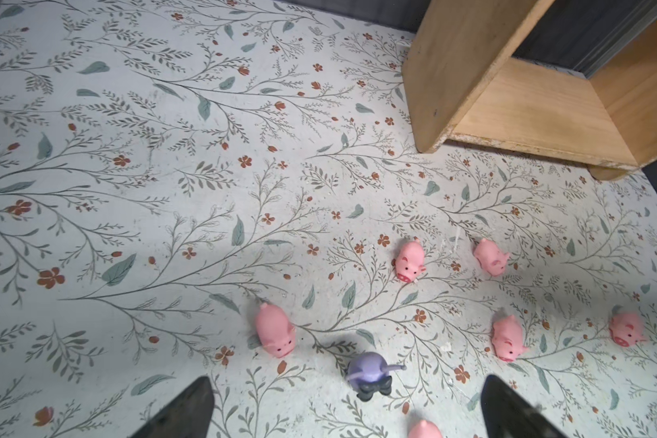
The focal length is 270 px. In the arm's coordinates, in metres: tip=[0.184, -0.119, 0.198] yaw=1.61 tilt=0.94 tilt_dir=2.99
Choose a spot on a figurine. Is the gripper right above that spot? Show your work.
Figurine: pixel (369, 378)
Where the gripper would land: (295, 383)
Offset right in the image ≈ 0.057 m
Offset up in the image ≈ 0.004 m
Image right, in the arm's axes = (cos(yaw), sin(yaw)) = (cos(1.61), sin(1.61)) = (-0.039, 0.999)
Image up, in the arm's axes = (-sin(yaw), cos(yaw)) = (-0.999, -0.039)
Move = offset right × image right + offset up × image up = 0.057 × (-0.039, 0.999) + 0.004 × (-0.999, -0.039) = (-0.006, 0.057) m
Target = tip + move = (0.184, -0.119) + (-0.006, 0.057) = (0.178, -0.062) m
Distance to move = √((-0.006)² + 0.057²) = 0.057 m
Lined up (within 0.02 m)? 0.057 ≥ 0.02, so no
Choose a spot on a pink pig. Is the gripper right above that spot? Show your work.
Pink pig: pixel (275, 328)
Where the gripper would land: (295, 383)
Offset right in the image ≈ -0.024 m
Offset up in the image ≈ 0.043 m
Image right, in the arm's axes = (cos(yaw), sin(yaw)) = (cos(1.61), sin(1.61)) = (-0.039, 0.999)
Image up, in the arm's axes = (-sin(yaw), cos(yaw)) = (-0.999, -0.039)
Move = offset right × image right + offset up × image up = -0.024 × (-0.039, 0.999) + 0.043 × (-0.999, -0.039) = (-0.042, -0.026) m
Target = tip + move = (0.184, -0.119) + (-0.042, -0.026) = (0.142, -0.145) m
Distance to move = √((-0.042)² + (-0.026)²) = 0.049 m
Lined up (within 0.02 m)? 0.049 ≥ 0.02, so no
